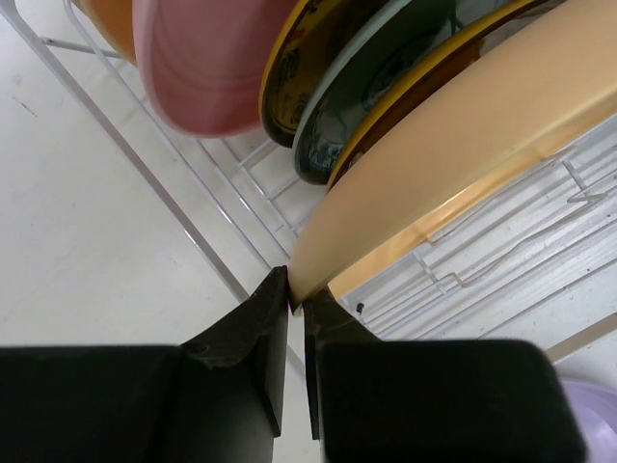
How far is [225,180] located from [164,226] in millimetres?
67

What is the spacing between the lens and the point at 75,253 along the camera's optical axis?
32.9cm

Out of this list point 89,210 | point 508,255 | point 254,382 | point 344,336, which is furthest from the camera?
point 89,210

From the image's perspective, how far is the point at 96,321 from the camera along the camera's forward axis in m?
0.342

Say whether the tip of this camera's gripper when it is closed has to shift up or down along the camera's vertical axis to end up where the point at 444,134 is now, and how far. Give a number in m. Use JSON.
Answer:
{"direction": "up", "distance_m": 0.037}

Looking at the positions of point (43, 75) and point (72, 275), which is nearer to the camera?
point (43, 75)

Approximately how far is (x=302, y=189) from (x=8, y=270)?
11.24 inches

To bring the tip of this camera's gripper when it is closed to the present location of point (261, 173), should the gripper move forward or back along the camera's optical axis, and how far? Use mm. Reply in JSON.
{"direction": "forward", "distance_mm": 140}

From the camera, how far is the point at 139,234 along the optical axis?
12.44 inches

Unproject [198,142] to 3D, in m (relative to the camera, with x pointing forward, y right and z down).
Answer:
(0.288, -0.087, -0.072)

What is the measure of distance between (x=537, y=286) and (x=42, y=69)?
41.6 centimetres

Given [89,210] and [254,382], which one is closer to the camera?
[254,382]

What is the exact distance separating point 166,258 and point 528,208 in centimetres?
28.5

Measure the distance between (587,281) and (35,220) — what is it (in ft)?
1.476

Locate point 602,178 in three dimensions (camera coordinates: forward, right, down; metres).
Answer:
(0.256, 0.200, -0.040)

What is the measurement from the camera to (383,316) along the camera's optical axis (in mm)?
301

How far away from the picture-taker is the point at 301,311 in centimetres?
12.5

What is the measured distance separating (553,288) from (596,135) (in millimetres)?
111

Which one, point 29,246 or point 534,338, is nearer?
point 534,338

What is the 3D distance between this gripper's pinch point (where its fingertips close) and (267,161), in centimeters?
15.8

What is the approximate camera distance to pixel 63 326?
348 mm

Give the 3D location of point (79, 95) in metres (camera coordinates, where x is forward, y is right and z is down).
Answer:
(0.295, -0.183, -0.112)

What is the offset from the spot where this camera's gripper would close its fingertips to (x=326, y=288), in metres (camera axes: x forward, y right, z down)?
(-0.034, 0.010, 0.000)

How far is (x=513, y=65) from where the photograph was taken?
2.78 inches

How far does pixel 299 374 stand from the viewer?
0.138 feet

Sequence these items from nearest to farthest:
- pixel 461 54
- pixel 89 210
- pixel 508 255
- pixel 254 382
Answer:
pixel 254 382 → pixel 461 54 → pixel 508 255 → pixel 89 210

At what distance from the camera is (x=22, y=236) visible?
333 mm
